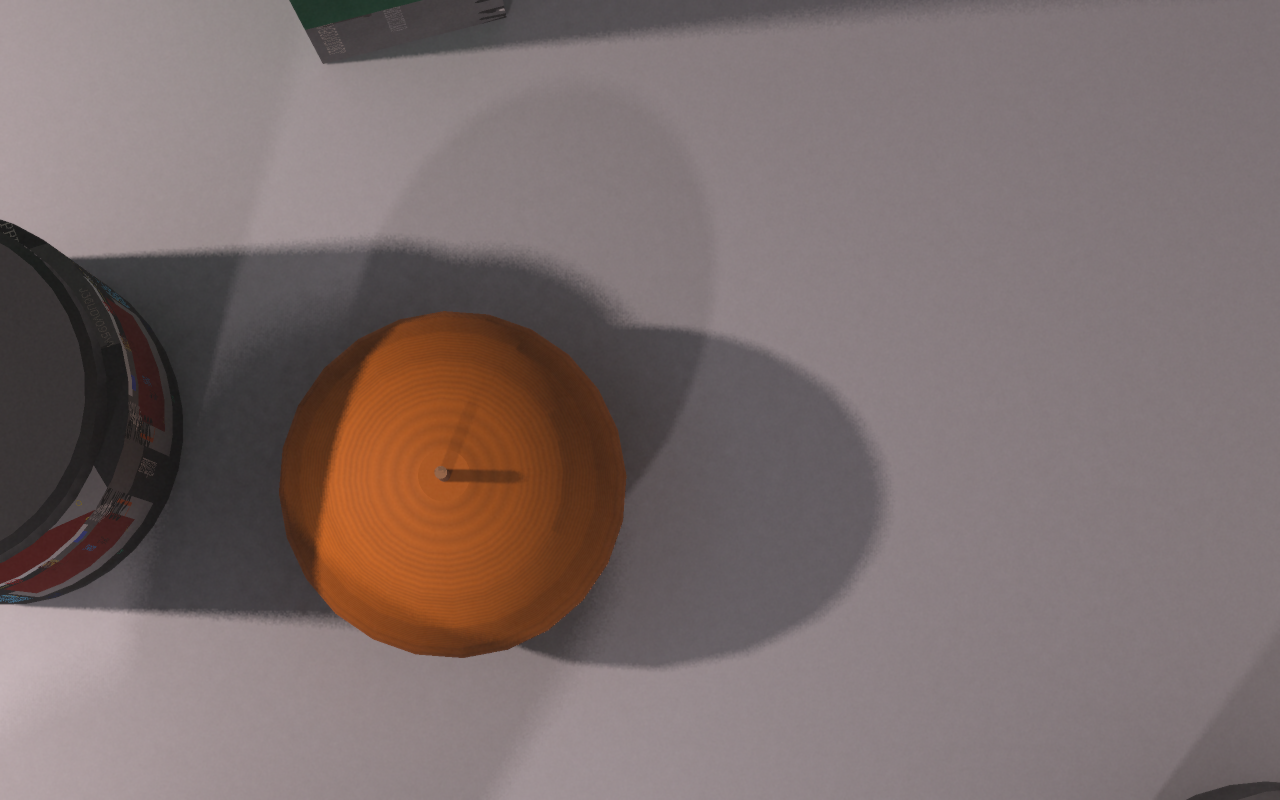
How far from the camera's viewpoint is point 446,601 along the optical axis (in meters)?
0.639

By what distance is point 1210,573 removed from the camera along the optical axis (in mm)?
697

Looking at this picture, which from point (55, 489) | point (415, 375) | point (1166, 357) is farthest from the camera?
point (1166, 357)

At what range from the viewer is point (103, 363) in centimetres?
61.3

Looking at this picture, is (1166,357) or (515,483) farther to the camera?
(1166,357)

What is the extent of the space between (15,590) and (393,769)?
0.098m

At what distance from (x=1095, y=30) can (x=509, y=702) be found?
0.642 ft

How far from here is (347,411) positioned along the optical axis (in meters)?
0.641

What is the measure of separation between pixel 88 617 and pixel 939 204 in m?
0.206

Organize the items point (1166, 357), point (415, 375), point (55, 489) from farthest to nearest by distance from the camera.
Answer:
point (1166, 357) → point (415, 375) → point (55, 489)

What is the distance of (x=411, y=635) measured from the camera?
0.648 meters

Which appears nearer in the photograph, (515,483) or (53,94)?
(515,483)

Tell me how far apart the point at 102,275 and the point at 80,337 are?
103mm

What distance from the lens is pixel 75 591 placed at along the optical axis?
697 millimetres

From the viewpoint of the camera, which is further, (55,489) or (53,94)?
(53,94)

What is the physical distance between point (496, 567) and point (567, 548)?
0.016 m

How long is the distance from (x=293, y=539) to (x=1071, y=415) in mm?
173

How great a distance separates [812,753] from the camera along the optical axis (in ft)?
2.277

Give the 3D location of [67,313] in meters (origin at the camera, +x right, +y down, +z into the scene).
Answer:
(-0.107, -0.016, 0.602)

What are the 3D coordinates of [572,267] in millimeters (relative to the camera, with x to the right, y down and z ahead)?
(-15, -29, 703)

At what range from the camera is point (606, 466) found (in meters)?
0.650

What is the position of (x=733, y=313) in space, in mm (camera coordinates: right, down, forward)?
(20, -19, 702)

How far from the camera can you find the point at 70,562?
2.105ft
